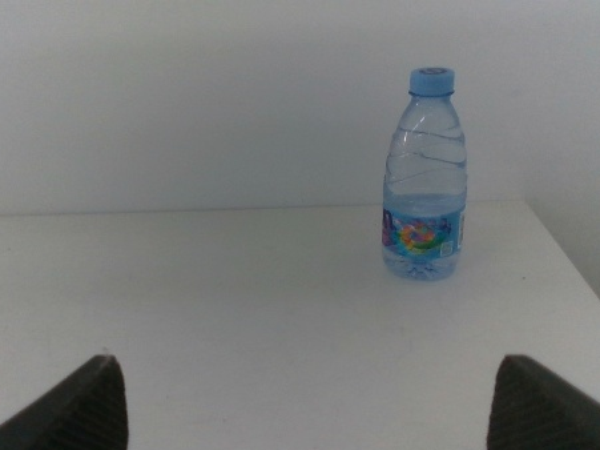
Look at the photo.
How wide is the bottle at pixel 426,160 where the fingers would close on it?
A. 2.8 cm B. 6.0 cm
B

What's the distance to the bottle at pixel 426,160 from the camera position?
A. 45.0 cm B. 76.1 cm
A

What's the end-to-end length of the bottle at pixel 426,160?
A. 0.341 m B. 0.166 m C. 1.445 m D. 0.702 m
B

